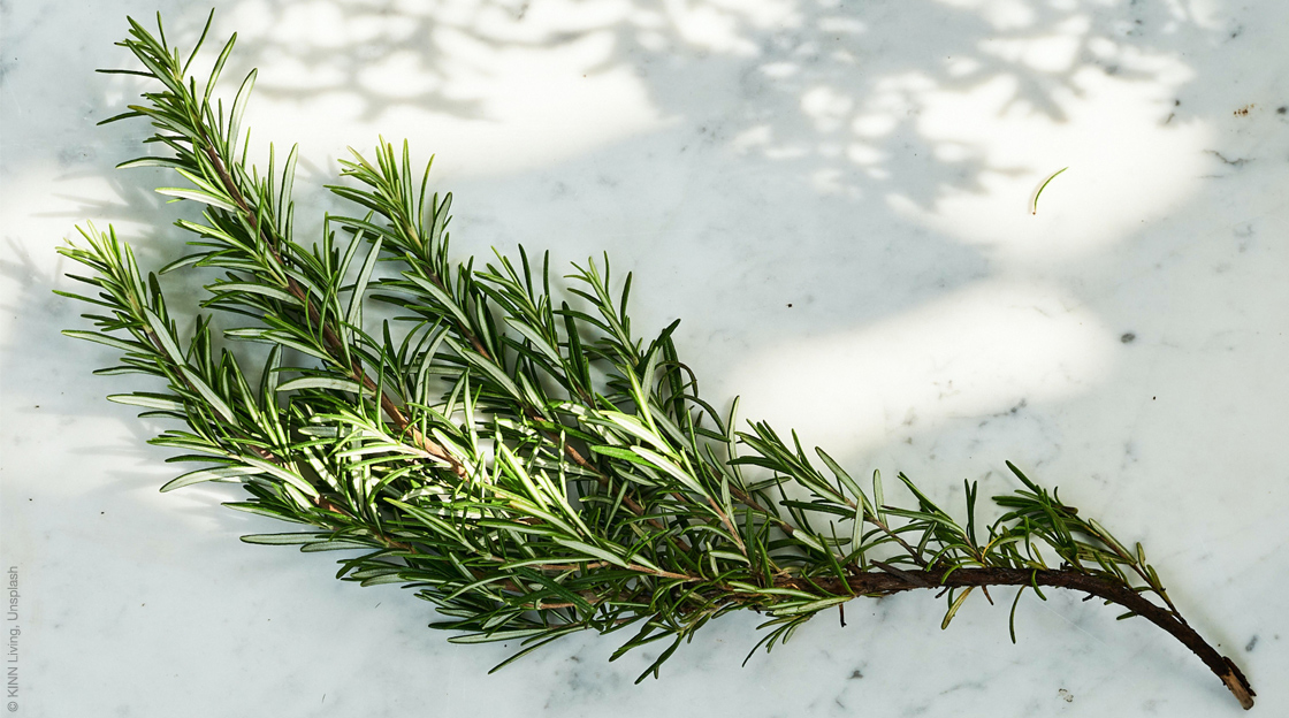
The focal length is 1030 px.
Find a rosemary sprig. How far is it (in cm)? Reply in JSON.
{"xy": [521, 425], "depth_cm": 21.0}
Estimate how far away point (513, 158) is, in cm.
23.3
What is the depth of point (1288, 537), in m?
0.226
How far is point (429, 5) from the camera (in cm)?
23.5
